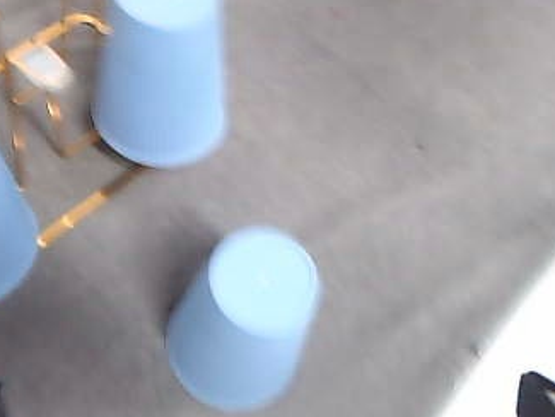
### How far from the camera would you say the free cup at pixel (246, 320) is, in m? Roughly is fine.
From the lens, the free cup at pixel (246, 320) is about 0.36 m away.

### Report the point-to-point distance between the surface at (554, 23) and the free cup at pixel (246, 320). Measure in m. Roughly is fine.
Between the surface at (554, 23) and the free cup at pixel (246, 320), the distance is 0.46 m.

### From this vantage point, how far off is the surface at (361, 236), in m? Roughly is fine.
In this image, the depth of the surface at (361, 236) is roughly 0.54 m.

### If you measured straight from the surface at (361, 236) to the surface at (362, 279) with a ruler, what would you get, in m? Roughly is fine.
The 3D distance between the surface at (361, 236) and the surface at (362, 279) comes to 0.03 m.

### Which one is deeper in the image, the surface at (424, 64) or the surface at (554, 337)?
Of the surface at (554, 337) and the surface at (424, 64), the more distant from the viewpoint is the surface at (424, 64).

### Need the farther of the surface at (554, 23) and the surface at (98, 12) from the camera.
Of the surface at (554, 23) and the surface at (98, 12), the one sitting further away is the surface at (554, 23).

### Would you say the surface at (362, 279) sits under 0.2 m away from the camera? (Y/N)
N

